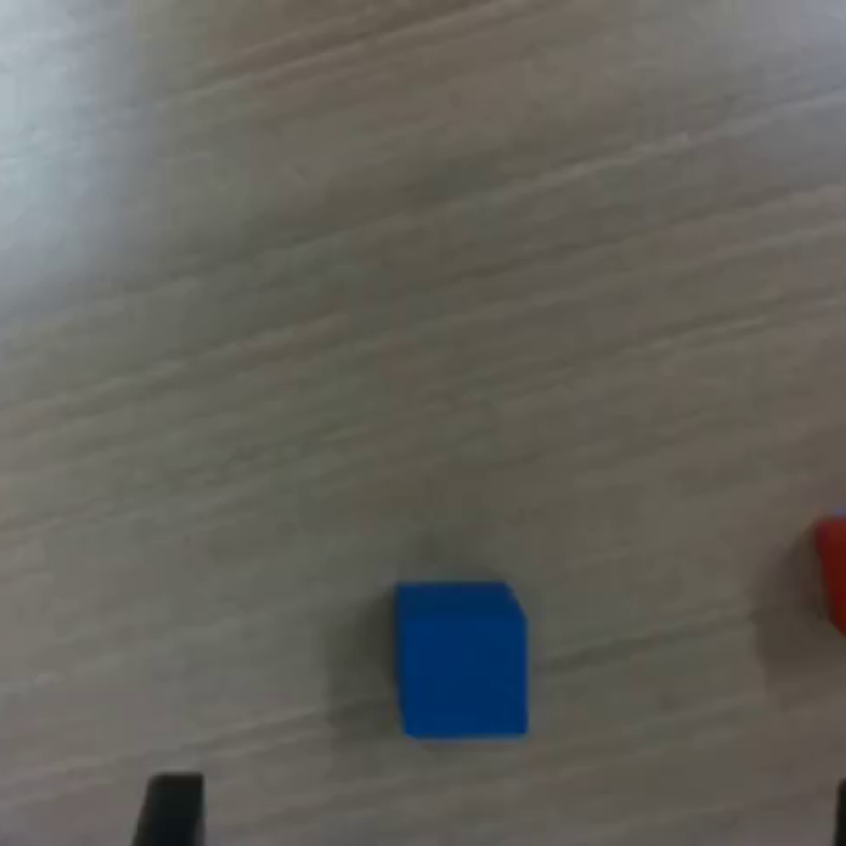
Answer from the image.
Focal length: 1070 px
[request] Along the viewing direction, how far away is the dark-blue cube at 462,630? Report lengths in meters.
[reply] Estimated at 0.220 m.
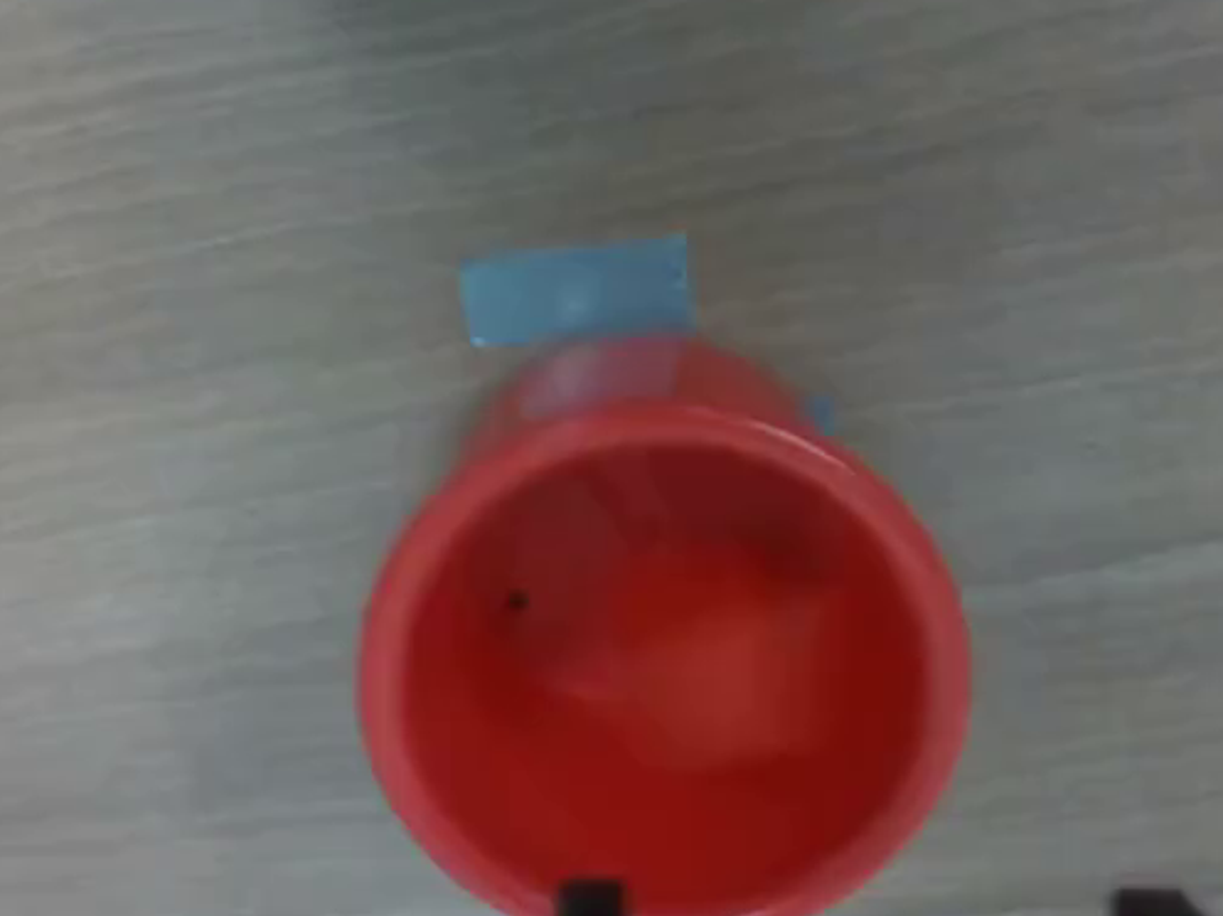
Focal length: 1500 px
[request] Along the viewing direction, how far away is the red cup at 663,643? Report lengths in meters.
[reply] Estimated at 0.291 m.
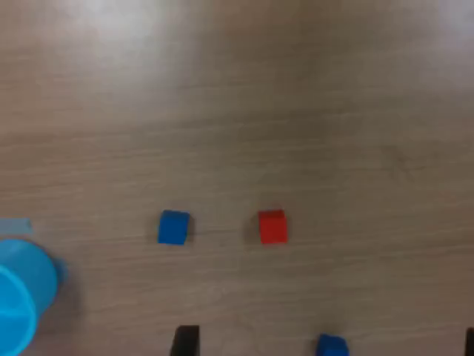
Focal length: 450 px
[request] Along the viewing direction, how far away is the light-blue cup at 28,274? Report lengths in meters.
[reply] Estimated at 0.401 m.
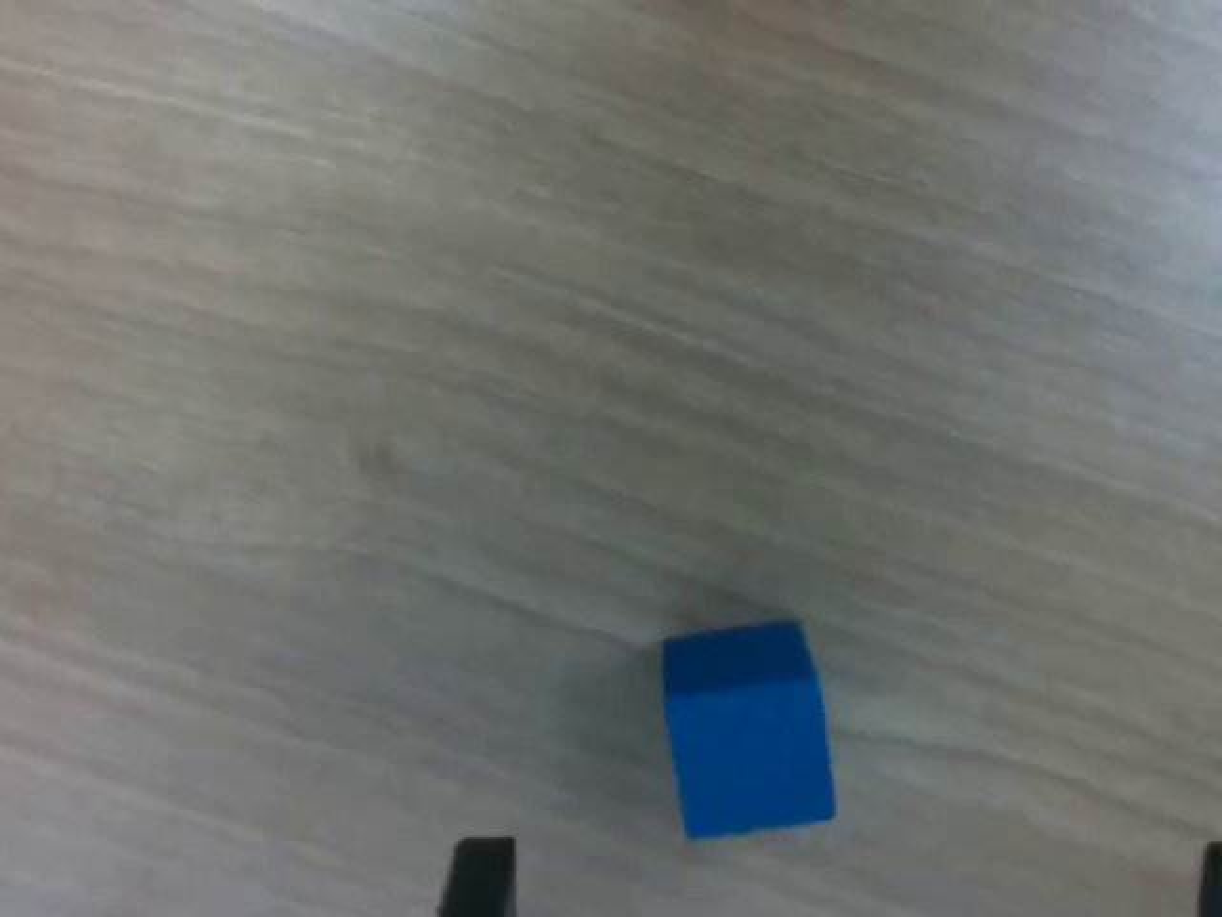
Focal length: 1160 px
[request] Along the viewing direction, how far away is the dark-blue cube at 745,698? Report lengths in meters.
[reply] Estimated at 0.187 m.
